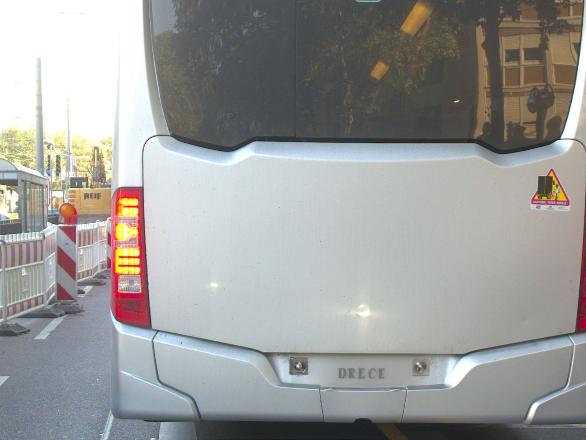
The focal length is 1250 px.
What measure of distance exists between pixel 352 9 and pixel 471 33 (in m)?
0.58

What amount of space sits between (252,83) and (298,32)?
330 millimetres

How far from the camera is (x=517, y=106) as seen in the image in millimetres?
6063

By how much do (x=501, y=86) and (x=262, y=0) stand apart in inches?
48.2

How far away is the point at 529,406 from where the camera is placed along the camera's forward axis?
6057mm

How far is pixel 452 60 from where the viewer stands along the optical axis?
605cm

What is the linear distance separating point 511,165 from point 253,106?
1275 millimetres

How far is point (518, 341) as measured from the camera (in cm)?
603

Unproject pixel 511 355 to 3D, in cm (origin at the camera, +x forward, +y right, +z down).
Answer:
(602, 105, 64)

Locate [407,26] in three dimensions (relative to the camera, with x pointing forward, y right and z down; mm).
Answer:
(6012, 548, -918)

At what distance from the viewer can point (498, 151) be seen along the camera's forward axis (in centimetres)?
607

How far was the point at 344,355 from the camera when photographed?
6.08 meters

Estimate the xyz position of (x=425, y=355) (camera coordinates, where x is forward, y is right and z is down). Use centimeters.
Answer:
(609, 64, 65)

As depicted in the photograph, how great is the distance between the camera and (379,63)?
6.03 meters

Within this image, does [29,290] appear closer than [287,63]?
No

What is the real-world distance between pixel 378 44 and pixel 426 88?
0.33 m

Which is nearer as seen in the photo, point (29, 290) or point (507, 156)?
point (507, 156)

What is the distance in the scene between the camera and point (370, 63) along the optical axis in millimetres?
6029

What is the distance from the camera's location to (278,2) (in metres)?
6.05

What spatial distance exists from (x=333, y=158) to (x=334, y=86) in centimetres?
35
